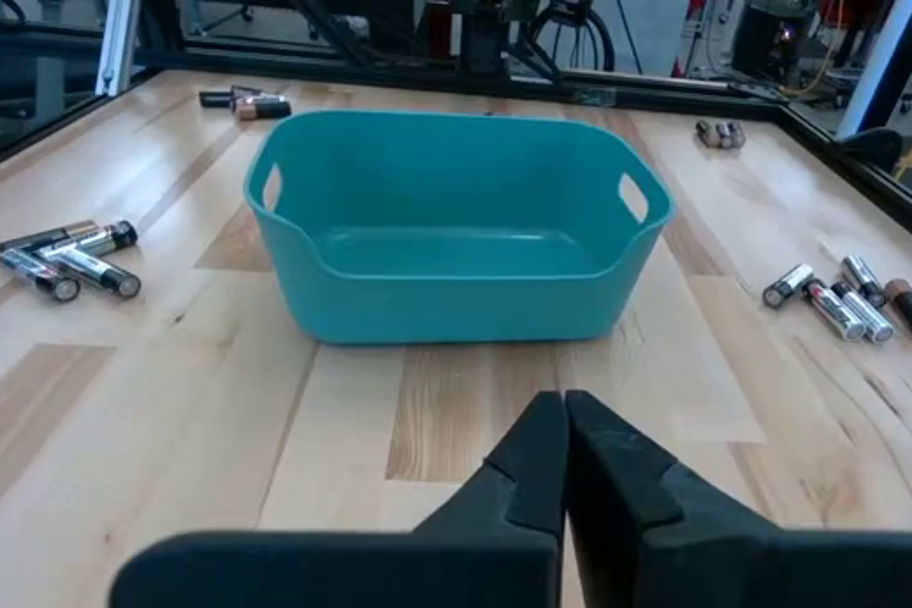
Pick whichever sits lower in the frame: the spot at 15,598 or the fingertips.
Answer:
the spot at 15,598
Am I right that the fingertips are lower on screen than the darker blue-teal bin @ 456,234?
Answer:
yes
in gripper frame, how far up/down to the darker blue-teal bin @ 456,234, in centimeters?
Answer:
down: 2.7 centimeters
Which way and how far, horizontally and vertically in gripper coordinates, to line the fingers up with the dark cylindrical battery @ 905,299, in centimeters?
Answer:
right: 25.1 centimeters, down: 6.0 centimeters
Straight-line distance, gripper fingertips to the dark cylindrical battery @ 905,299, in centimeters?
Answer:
36.1 centimeters
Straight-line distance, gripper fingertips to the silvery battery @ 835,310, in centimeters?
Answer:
31.1 centimeters
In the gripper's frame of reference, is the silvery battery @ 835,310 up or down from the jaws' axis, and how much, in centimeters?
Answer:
down: 6.1 centimeters
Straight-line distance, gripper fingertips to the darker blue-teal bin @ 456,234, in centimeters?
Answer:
29.8 centimeters
